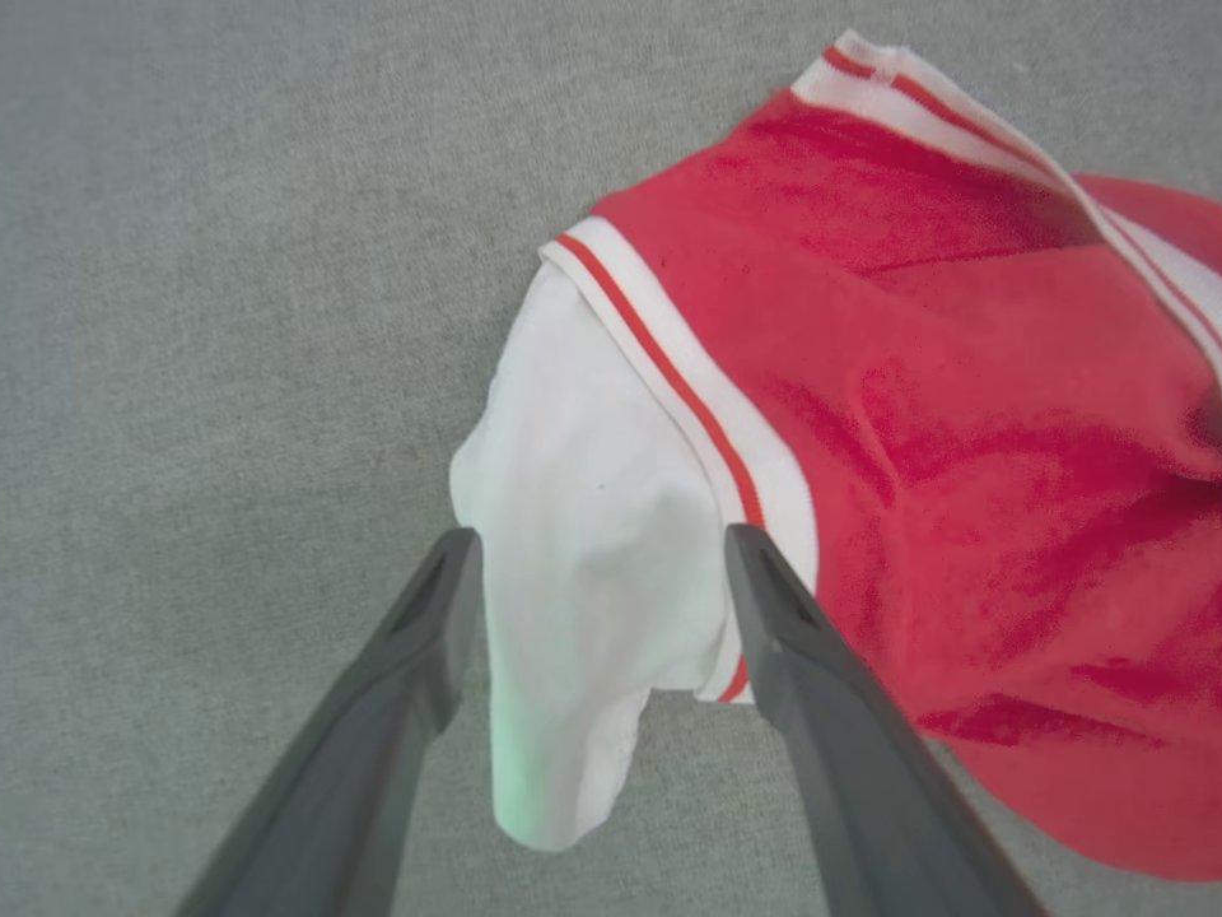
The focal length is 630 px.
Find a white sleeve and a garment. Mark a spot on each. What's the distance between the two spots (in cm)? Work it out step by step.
White sleeve: pixel (579, 479), depth ≈ 13.5 cm
Garment: pixel (1043, 386), depth ≈ 13.3 cm
Gap in the image plane ≈ 10.2 cm
Depth gap = 13.5 − 13.3 = 0.2 cm
Distance = √(gap in the image plane² + depth gap²) = √(10.2² + 0.2²) = 10.2 cm
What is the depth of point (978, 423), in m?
0.136
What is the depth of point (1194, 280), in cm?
13.3
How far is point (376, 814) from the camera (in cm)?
6.1
